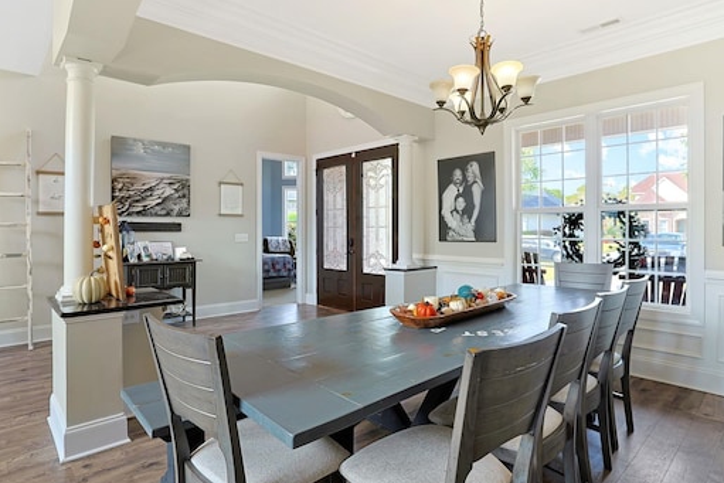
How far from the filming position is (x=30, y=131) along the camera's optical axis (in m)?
4.24

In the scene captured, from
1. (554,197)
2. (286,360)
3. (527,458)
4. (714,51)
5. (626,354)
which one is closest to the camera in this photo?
(527,458)

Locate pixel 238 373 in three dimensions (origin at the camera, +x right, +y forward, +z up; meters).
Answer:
(-0.43, 1.45, -0.46)

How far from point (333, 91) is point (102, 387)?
2918mm

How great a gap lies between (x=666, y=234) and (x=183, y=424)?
387 cm

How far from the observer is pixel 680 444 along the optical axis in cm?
257

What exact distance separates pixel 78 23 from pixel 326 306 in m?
5.07

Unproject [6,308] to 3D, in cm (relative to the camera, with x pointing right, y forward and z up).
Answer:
(-374, 423, -70)

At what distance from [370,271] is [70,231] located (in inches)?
160

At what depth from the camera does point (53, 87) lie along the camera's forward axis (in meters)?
4.36

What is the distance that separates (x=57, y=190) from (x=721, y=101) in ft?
20.3

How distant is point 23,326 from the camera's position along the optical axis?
14.2ft

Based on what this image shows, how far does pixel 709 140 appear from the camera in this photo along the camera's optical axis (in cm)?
334

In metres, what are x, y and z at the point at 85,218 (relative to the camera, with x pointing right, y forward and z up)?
(-1.66, 2.42, 0.14)

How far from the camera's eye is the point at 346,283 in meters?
6.30

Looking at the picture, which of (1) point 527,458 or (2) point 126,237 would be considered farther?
(2) point 126,237

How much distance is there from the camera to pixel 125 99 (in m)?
4.91

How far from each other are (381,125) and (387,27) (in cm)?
125

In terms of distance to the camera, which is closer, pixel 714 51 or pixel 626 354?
pixel 626 354

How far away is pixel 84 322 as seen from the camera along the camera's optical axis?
7.38 feet

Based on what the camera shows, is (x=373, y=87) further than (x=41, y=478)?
Yes

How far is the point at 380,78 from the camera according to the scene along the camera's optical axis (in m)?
4.16

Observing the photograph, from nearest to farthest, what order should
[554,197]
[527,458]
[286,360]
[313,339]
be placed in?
1. [527,458]
2. [286,360]
3. [313,339]
4. [554,197]
